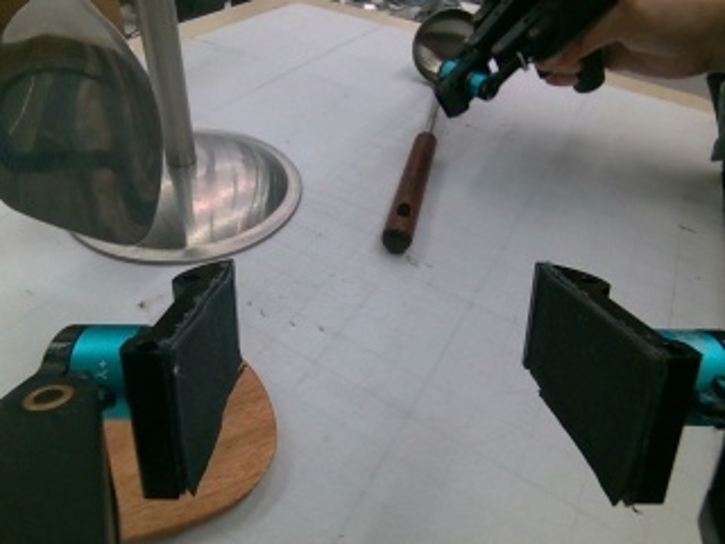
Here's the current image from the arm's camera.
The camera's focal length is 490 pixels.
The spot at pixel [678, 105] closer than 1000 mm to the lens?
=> Yes.
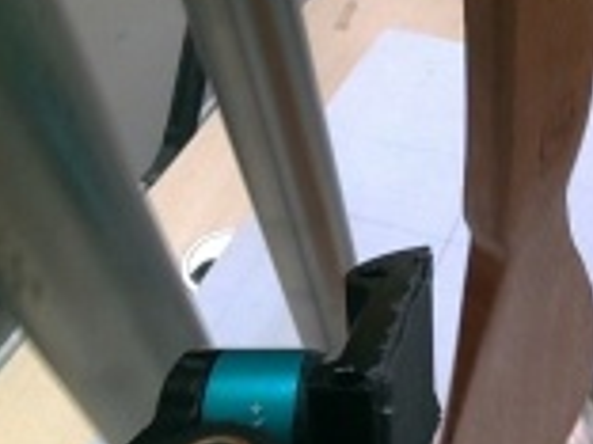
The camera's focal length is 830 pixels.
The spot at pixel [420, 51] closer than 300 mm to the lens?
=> No.
